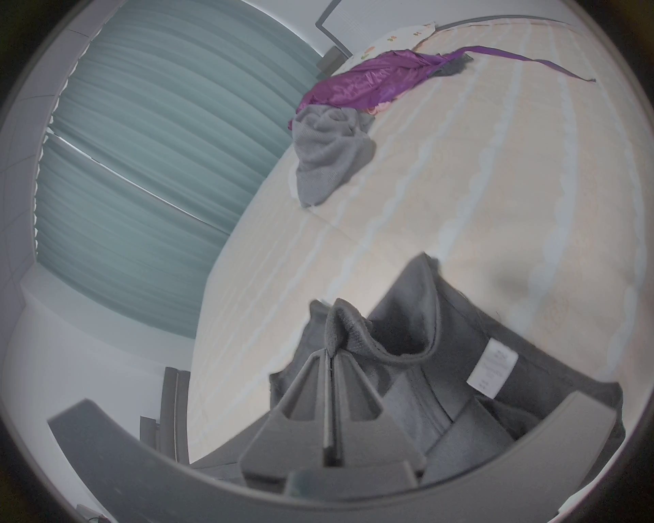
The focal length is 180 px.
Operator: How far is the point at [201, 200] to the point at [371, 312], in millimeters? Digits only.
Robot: 1509
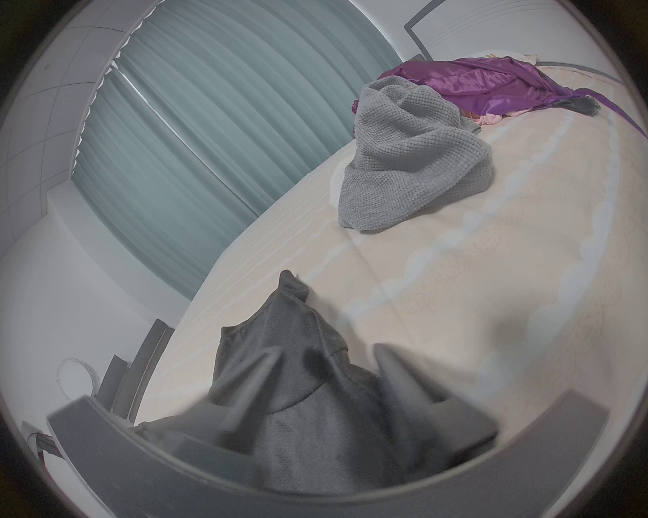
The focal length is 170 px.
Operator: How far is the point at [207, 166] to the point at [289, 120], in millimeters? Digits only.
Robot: 698
